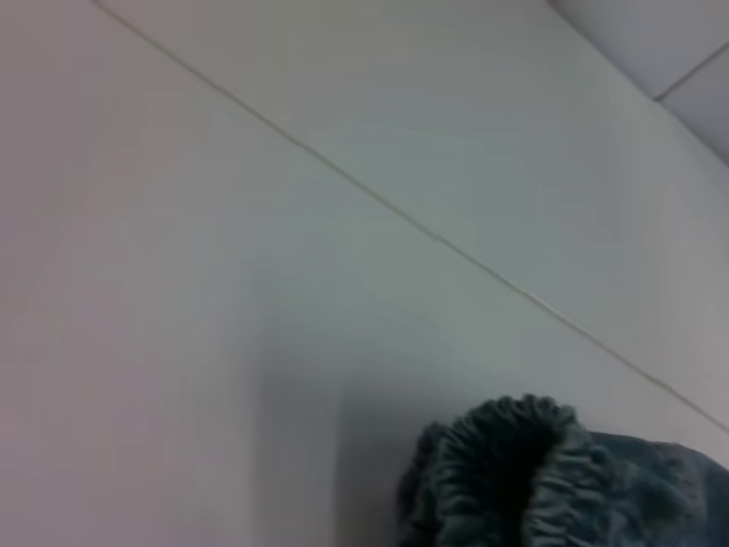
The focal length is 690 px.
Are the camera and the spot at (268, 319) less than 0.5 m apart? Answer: Yep.
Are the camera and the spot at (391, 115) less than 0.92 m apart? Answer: Yep.
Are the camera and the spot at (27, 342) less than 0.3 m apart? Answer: Yep.
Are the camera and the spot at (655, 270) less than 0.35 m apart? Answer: Nope.
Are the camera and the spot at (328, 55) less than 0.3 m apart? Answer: Nope.
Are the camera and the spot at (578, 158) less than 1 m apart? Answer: Yep.
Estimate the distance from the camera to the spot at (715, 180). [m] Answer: 0.902 m.
